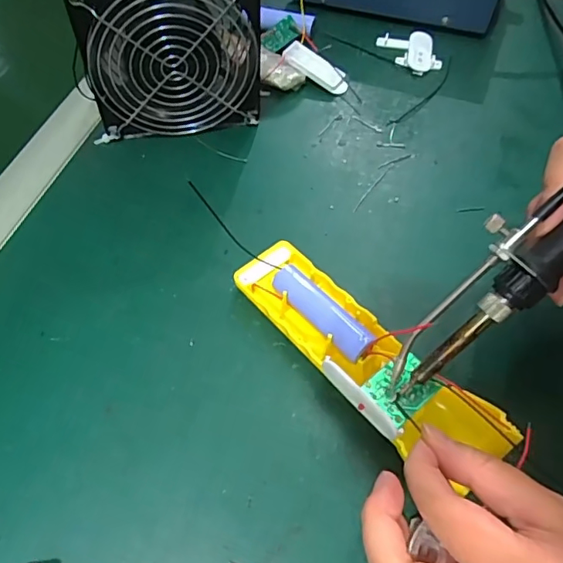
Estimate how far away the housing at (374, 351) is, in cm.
27.4
